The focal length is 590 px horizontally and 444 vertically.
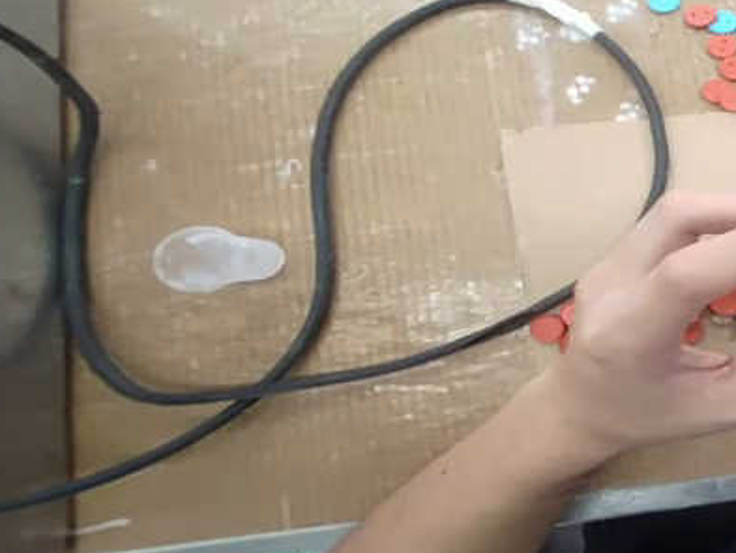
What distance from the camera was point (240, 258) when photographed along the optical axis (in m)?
0.351

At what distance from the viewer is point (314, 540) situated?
0.356m

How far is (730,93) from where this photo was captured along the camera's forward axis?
256 millimetres

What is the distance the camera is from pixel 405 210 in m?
0.346

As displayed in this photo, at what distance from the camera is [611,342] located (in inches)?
5.97

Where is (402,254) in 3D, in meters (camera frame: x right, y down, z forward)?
(0.014, -0.014, 0.347)

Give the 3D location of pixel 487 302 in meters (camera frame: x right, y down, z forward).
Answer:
(0.052, 0.019, 0.323)

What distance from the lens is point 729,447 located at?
0.860 feet

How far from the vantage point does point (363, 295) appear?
358 mm

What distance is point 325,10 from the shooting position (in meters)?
0.366

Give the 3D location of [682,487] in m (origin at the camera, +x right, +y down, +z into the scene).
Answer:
(0.136, 0.143, 0.276)

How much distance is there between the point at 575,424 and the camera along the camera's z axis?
0.202 meters
